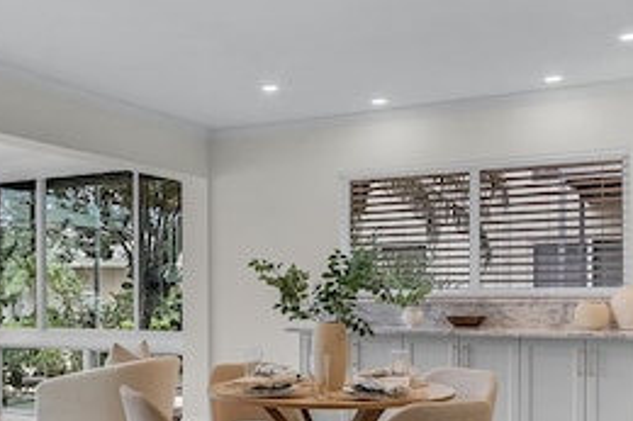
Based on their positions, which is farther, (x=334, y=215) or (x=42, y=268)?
(x=42, y=268)

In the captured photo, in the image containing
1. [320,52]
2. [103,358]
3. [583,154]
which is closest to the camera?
[320,52]

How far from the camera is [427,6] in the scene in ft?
13.6

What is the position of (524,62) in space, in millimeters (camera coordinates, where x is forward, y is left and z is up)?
(5217, -1175, 839)

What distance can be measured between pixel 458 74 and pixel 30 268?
16.3 ft

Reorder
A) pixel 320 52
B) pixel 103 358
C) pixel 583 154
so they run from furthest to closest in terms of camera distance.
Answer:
pixel 103 358 → pixel 583 154 → pixel 320 52

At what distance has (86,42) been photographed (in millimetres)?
4493

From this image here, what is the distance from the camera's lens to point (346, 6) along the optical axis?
4.08 m

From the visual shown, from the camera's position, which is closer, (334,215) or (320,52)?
(320,52)

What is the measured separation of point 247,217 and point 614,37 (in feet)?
10.2

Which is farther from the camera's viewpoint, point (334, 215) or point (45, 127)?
point (334, 215)

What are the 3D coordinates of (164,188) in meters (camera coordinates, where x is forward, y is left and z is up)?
(7.65, 1.40, 0.20)

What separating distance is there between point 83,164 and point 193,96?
2384 mm

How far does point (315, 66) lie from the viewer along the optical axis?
5159 mm

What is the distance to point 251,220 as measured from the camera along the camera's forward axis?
688 cm

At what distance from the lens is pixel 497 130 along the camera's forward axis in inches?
242

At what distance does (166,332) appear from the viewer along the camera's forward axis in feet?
24.7

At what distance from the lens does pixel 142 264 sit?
25.5ft

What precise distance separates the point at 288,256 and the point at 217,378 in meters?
2.55

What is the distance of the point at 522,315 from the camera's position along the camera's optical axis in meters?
5.94

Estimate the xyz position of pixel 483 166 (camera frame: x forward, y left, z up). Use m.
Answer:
(6.18, -1.14, 0.29)

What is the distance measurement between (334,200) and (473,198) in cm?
104

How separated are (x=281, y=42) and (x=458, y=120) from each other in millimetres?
2026
